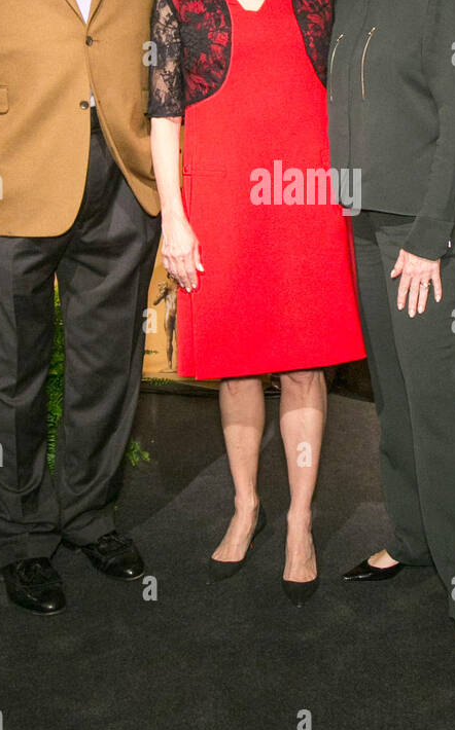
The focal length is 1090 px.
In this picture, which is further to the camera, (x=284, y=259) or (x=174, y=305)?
(x=174, y=305)

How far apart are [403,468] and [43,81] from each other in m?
1.29

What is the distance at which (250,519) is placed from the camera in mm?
2934

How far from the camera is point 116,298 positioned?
283 cm

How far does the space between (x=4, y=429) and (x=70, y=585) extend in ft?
1.51

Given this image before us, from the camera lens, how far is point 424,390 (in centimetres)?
238

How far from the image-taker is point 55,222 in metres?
2.65

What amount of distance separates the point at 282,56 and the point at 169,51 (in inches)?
10.4

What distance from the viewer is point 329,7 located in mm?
2518

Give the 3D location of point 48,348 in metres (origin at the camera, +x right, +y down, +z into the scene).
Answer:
(-0.45, -0.05, 2.84)

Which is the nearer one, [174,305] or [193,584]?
[193,584]

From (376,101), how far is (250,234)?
1.53 ft

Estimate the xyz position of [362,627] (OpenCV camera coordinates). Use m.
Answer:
(0.32, 0.62, 2.65)

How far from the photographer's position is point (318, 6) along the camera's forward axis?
2.50m

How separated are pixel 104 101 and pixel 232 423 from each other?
0.87m

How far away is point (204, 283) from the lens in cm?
262

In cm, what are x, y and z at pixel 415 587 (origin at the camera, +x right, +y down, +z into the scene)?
(48, 56, 283)

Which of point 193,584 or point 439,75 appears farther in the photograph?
point 193,584

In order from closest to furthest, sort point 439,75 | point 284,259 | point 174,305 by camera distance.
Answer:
point 439,75
point 284,259
point 174,305

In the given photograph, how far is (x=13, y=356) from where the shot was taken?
9.07ft

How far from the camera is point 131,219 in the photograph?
9.08 ft

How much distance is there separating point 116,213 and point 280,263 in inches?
18.0

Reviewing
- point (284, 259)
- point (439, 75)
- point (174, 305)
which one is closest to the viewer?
point (439, 75)
